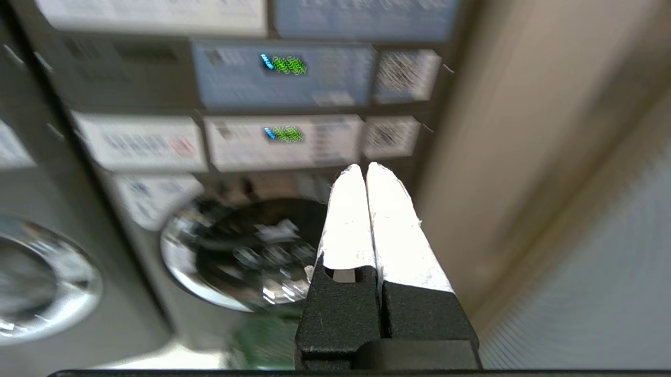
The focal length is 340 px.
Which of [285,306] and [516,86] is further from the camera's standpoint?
[285,306]

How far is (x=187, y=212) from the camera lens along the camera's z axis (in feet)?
2.38

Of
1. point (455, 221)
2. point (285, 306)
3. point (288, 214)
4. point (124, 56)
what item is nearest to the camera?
point (124, 56)

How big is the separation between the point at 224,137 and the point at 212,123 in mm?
34

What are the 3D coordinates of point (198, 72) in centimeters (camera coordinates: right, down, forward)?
(-21.5, -17.8, 51.9)

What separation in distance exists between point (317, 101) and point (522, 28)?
1.177ft

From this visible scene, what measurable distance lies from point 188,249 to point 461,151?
2.195 ft

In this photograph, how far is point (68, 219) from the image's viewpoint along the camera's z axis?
2.305 ft

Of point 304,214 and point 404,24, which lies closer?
point 404,24

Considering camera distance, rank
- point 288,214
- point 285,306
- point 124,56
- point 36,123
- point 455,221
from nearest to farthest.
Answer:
point 124,56, point 36,123, point 288,214, point 455,221, point 285,306

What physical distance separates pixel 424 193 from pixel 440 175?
0.230 feet

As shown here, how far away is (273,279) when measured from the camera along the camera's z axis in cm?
96.4

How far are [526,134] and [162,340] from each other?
4.155ft

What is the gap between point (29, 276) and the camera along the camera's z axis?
0.79 meters

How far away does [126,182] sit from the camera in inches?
25.41

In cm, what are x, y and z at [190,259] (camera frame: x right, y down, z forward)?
(-36.3, 17.5, 83.1)

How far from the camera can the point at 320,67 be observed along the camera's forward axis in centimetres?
55.3

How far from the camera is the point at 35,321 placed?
34.68 inches

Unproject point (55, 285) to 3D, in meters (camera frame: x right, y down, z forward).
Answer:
(-0.694, 0.238, 0.822)

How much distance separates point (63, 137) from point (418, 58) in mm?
649

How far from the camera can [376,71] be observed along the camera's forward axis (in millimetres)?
582

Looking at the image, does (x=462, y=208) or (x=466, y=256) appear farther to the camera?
(x=466, y=256)

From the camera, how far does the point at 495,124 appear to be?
0.69 meters
